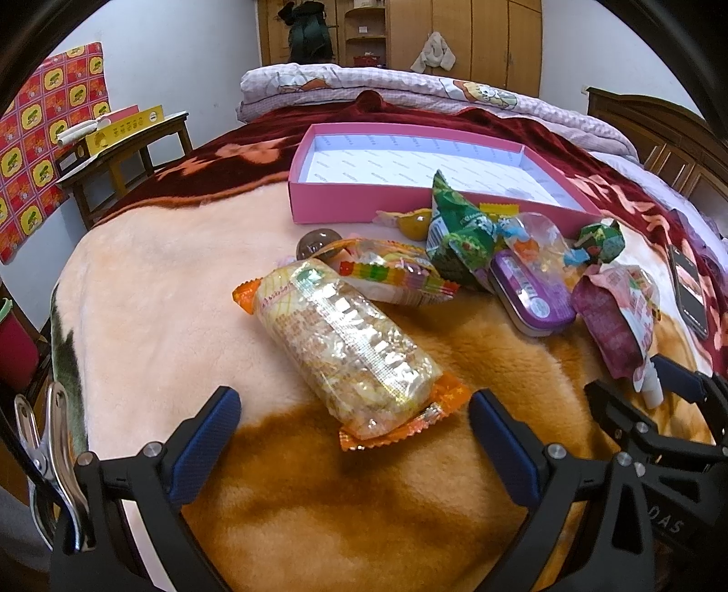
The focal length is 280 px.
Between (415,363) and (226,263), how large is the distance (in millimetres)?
134

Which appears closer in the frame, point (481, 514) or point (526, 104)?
point (481, 514)

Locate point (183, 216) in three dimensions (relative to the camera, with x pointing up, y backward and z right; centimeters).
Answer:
(9.0, -21.9, -16.0)

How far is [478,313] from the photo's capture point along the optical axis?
0.454 ft

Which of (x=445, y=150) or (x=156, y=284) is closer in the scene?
(x=156, y=284)

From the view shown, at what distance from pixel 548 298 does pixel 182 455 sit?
178 millimetres

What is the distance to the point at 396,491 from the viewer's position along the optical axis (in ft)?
0.28

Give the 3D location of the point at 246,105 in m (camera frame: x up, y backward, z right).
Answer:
(0.826, -0.834, -0.424)

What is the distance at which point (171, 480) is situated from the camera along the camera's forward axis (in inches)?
2.16

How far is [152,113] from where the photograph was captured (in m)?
0.78

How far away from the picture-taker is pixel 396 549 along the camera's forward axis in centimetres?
7.1

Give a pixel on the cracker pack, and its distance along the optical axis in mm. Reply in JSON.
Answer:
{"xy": [346, 346], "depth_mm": 102}

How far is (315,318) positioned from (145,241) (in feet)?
0.69

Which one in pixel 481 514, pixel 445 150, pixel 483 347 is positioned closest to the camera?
pixel 481 514

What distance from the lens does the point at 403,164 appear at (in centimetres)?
25.7

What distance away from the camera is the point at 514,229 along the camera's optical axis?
12.0cm

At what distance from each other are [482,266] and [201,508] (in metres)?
0.17

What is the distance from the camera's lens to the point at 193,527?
72 mm
